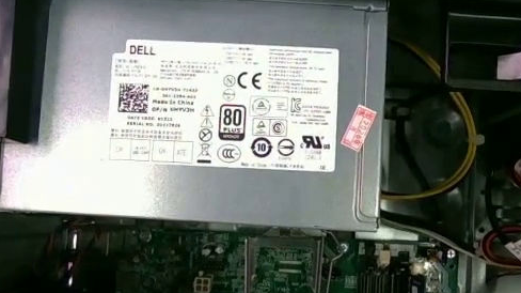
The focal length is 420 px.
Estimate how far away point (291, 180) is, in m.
0.143
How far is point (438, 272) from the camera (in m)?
0.282
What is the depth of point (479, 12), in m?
0.145
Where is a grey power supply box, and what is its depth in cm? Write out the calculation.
Position in the image: (196, 105)
Opposite edges: (43, 95), (382, 115)
Size in pixels = √((382 − 43)² + (115 − 95)²) = 340 px
Real size ≈ 11.6 cm
Depth = focal length × real size / size in pixels = 420 × 11.6 / 340 = 14.3 cm
